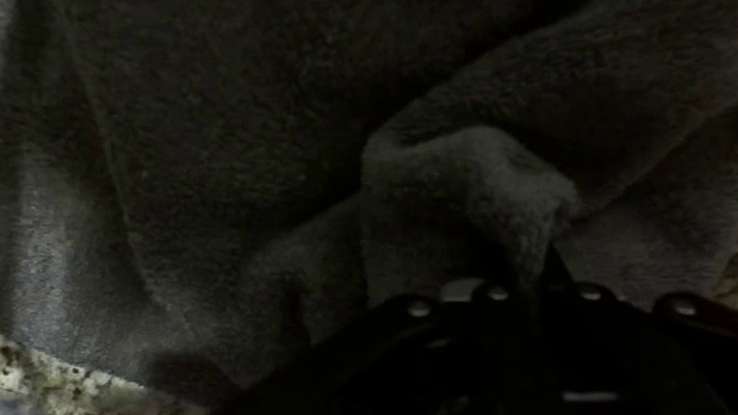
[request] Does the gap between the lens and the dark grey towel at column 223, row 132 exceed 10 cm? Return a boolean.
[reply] true
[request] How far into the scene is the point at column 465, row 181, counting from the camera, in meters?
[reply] approx. 0.149 m
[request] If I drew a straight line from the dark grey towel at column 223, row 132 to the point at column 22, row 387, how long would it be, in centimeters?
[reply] approx. 16.1 cm
